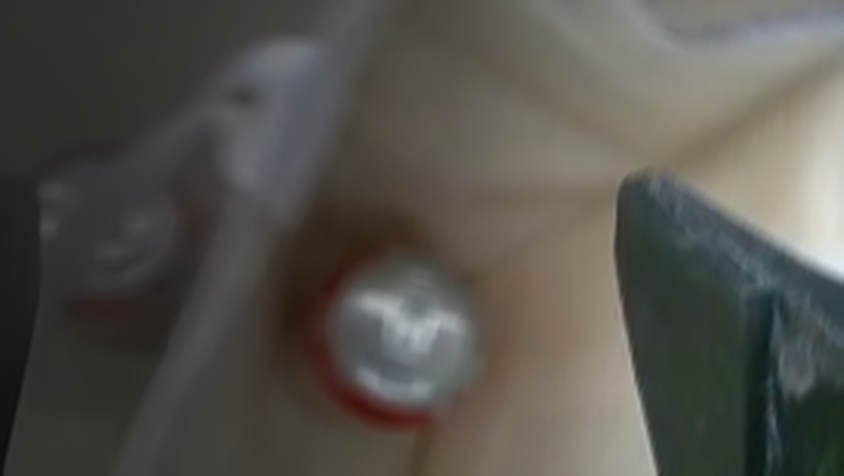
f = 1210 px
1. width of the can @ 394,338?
~62 mm.
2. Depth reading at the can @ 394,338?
~428 mm.
